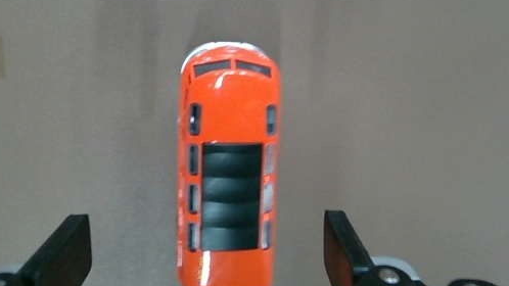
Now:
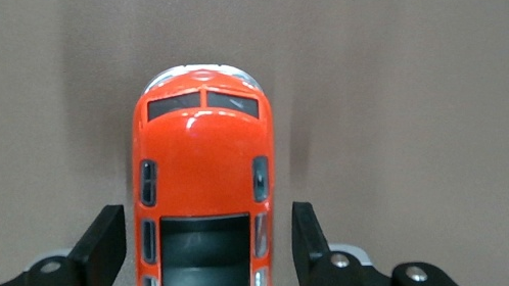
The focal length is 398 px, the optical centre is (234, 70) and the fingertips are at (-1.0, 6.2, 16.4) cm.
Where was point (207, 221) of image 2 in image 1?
[234, 146]
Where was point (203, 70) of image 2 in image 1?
[231, 46]
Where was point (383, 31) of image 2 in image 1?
[366, 22]
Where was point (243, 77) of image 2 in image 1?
[259, 51]
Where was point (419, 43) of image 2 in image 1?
[395, 32]
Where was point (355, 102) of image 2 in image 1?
[341, 76]
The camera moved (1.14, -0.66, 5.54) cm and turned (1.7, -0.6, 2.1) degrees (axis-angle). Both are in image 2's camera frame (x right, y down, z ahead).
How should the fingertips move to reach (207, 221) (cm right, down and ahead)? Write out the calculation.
Same point in image 1: (234, 146)
Lens distortion: small
Corrected for the turn = (234, 146) rotated by (-1.7, 0.6, -2.1) degrees = (241, 158)
Parallax in y = 158 - 221 = -63 px
Pixels from centre = 158 - 70 = 88 px
Depth = (focal length * move down - pixels from centre * move ahead) / parallax = (398 * (-0.66) - 88 * 5.54) / (-63) = (-262.68 - 487.52) / (-63) = -750.2 / (-63) = 11.9 cm
Right of the camera = (x - centre x) * depth / focal length = (207 - 234) * 11.9 / 398 = -0.8 cm
Down from the camera = (y - centre y) * depth / focal length = (221 - 70) * 11.9 / 398 = 4.5 cm
Offset = (right, down, depth) - fingertips = (-0.8, 4.5, 11.9) - (-1.0, 6.2, 16.4) = (0.2, -1.7, -4.5) cm
Would closing now pinch that exact spot? no
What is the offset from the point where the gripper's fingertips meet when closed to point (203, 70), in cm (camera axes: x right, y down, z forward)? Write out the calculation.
Same point in image 1: (231, 46)
Lens distortion: small
Corrected for the turn = (231, 46) rotated by (-1.7, 0.6, -2.1) degrees = (235, 58)
Parallax in x = 235 - 203 = 32 px
Pixels from centre = 235 - 234 = 1 px
Depth = (focal length * move right - pixels from centre * move ahead) / parallax = (398 * 1.14 - 1 * 5.54) / 32 = (453.72 - 5.54) / 32 = 448.18 / 32 = 14.0 cm
Right of the camera = (x - centre x) * depth / focal length = (203 - 234) * 14.0 / 398 = -1.1 cm
Down from the camera = (y - centre y) * depth / focal length = (70 - 70) * 14.0 / 398 = 0.0 cm
Offset = (right, down, depth) - fingertips = (-1.1, 0.0, 14.0) - (-1.0, 6.2, 16.4) = (-0.1, -6.2, -2.4) cm
Would closing now pinch that exact spot? no
